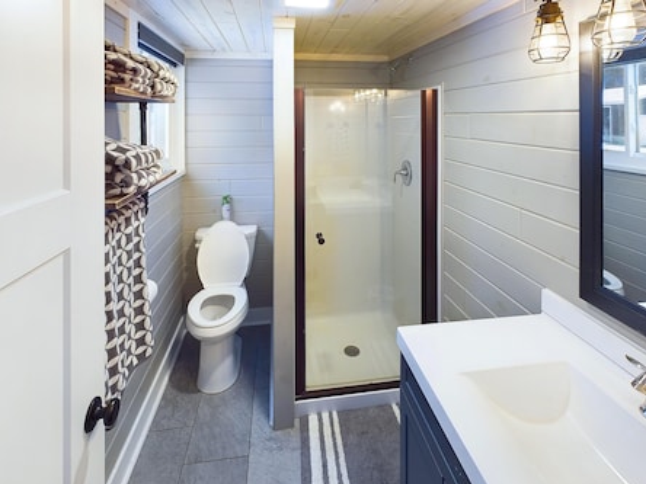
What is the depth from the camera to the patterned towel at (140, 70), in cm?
145.4
